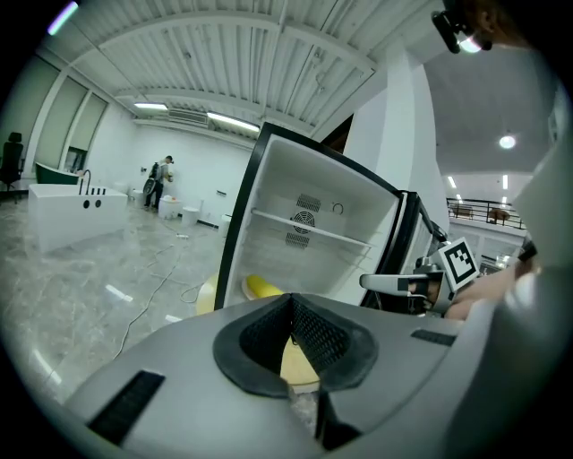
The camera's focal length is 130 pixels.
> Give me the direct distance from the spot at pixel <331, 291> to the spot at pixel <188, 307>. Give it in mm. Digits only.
1269
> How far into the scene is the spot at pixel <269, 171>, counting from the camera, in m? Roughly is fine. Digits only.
0.44
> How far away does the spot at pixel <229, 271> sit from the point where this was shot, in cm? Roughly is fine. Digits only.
26
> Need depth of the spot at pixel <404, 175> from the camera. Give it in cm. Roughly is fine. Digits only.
44
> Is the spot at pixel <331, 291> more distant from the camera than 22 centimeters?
yes
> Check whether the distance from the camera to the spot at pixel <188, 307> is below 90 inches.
yes
